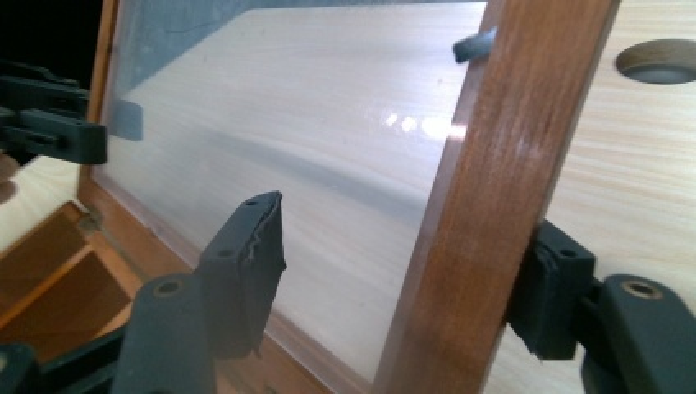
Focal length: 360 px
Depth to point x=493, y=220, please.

Approximately 6.7 centimetres

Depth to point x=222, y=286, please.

Approximately 6.8 centimetres

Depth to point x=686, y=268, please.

Approximately 14.1 centimetres

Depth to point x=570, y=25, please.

Approximately 6.3 centimetres

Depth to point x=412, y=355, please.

Approximately 7.6 centimetres

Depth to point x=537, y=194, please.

Approximately 6.5 centimetres

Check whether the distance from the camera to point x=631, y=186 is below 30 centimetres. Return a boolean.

True

